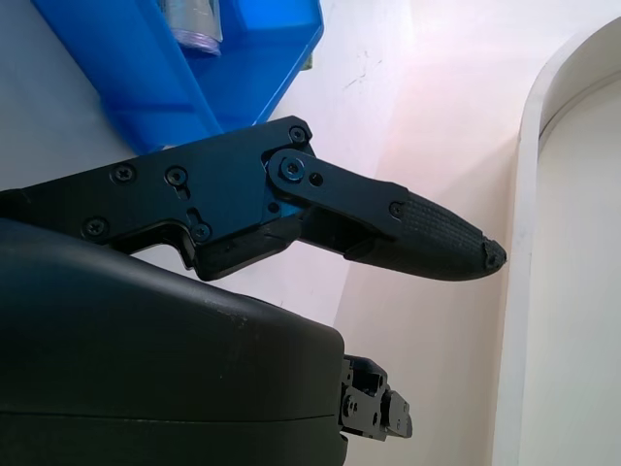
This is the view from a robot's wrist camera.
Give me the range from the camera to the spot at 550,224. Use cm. 41.5 cm
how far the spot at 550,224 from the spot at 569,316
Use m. 0.098 m
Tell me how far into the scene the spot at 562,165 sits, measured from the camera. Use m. 0.426 m
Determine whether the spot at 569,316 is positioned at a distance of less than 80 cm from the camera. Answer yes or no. yes
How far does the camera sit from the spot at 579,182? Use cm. 41.5 cm
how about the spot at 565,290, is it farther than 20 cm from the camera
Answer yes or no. yes
